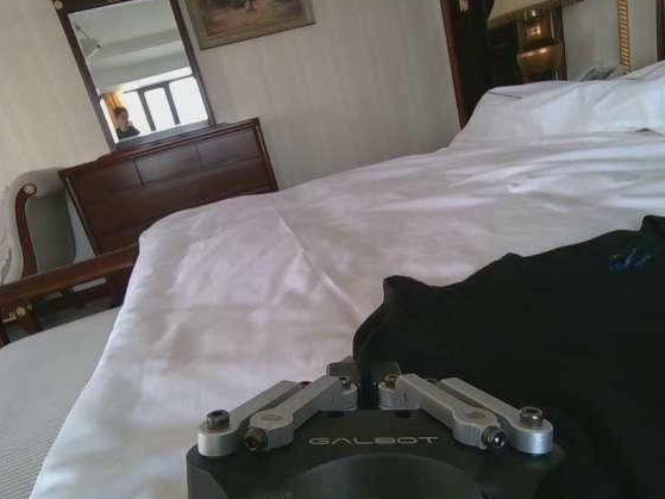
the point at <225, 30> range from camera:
310.1 cm.
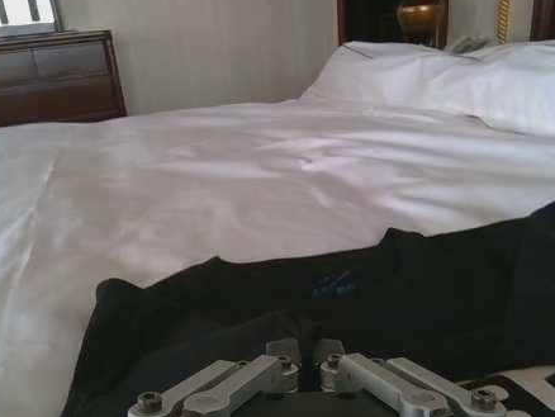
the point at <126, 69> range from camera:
316.3 cm.
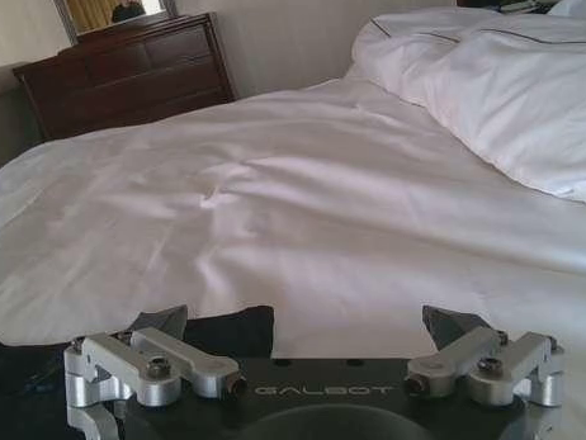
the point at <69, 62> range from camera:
273.8 cm.
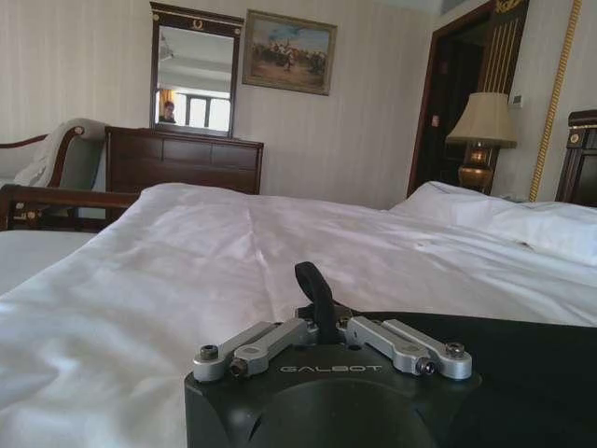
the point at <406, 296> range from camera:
50.3 cm.
